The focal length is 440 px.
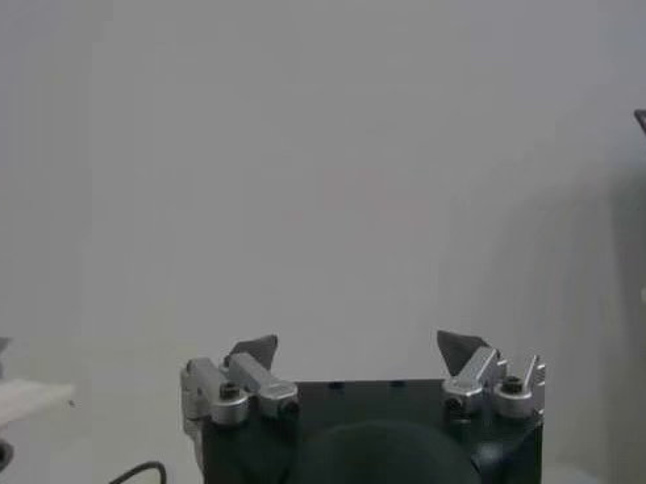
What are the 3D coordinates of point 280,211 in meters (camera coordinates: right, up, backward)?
(-0.052, 0.038, -0.550)

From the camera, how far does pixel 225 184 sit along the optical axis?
0.55 meters

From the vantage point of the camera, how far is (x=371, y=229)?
559mm

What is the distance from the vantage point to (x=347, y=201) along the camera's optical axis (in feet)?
1.84

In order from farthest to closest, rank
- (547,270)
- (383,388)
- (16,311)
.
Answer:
(547,270) → (16,311) → (383,388)

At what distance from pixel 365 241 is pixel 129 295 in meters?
0.29

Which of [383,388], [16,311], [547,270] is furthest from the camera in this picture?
[547,270]

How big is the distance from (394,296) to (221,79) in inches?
14.07

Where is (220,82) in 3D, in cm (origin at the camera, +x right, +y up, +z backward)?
(-13.2, 20.6, -57.1)

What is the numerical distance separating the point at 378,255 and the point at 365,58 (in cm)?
26.7

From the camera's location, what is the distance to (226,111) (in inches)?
22.25

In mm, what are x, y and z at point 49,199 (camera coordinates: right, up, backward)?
(-321, 50, -525)

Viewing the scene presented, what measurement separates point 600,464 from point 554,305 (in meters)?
0.22

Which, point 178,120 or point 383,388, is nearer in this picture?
point 383,388

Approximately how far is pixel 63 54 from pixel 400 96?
425 millimetres

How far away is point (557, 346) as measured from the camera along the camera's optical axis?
56.7 centimetres

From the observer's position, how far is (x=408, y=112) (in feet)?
1.92

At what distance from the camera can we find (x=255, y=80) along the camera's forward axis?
572 millimetres

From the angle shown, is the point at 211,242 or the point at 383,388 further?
the point at 211,242

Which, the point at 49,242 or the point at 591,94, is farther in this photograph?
the point at 591,94

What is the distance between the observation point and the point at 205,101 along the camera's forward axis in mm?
566

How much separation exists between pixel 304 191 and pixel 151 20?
0.976ft

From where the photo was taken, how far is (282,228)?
54.7cm
